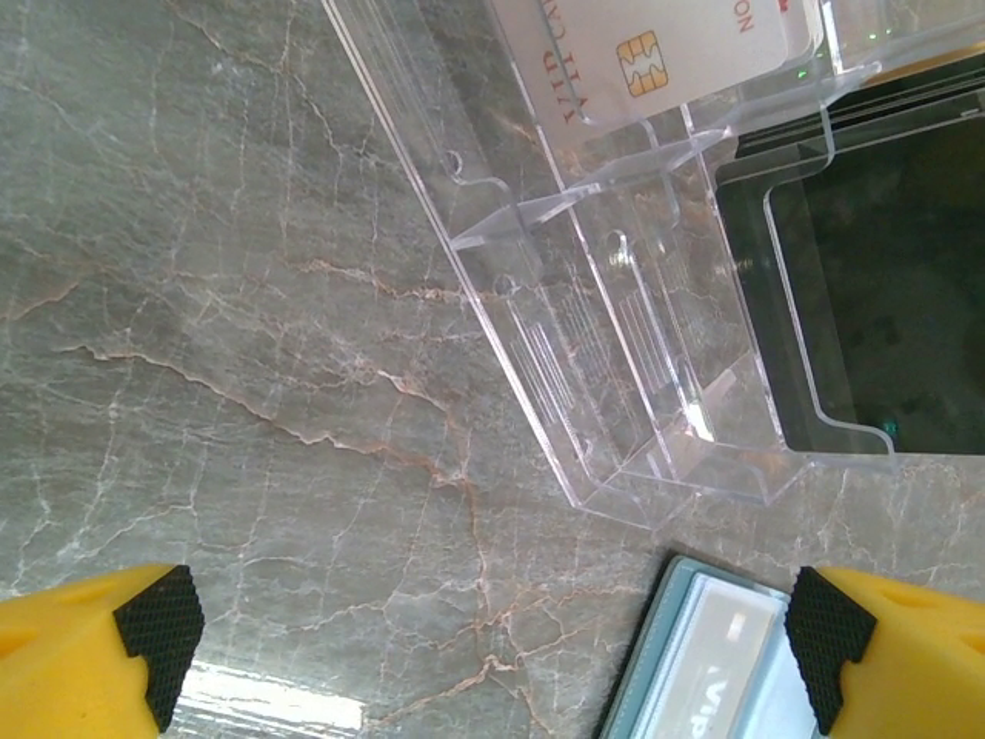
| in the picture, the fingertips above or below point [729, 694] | above |
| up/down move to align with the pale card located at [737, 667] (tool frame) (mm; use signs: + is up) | -148 |
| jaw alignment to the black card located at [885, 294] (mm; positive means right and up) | (92, 27) |
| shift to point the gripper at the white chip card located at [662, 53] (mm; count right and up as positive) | (35, 77) |
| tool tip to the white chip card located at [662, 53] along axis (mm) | 73 |
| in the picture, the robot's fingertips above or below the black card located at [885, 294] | below |
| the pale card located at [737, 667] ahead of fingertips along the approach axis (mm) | 104 |
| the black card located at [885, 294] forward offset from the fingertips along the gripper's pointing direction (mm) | 67 |
